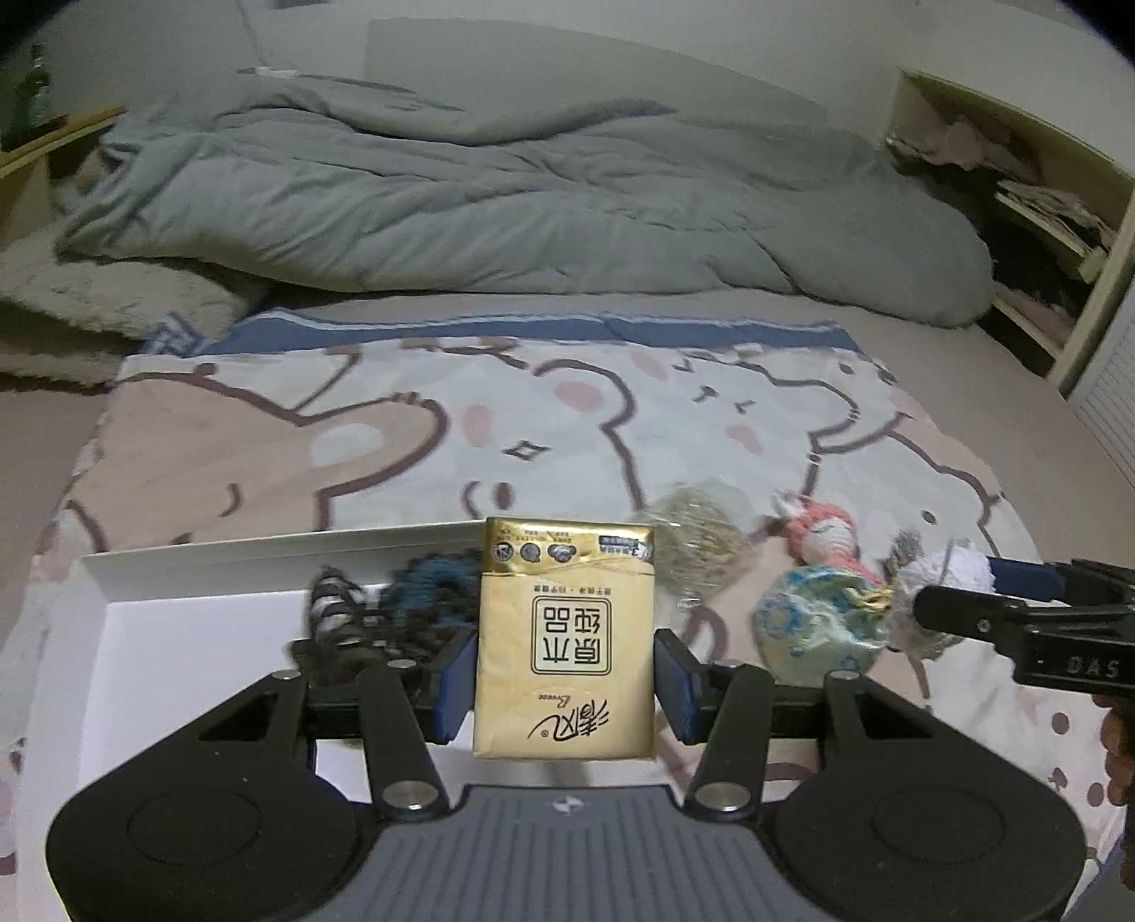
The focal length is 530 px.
Measured end to end, the gold tissue pack is approximately 6.7 centimeters.
The breadth of the gold tissue pack is about 4.8 centimeters.
Between the white tray and the whole grey quilt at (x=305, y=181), the one lying at greater depth is the whole grey quilt.
The white tray at (x=159, y=635) and the whole grey quilt at (x=305, y=181) sit about 55.9 centimeters from each other.
The gold tissue pack has a depth from the camera of 14.1 centimeters.
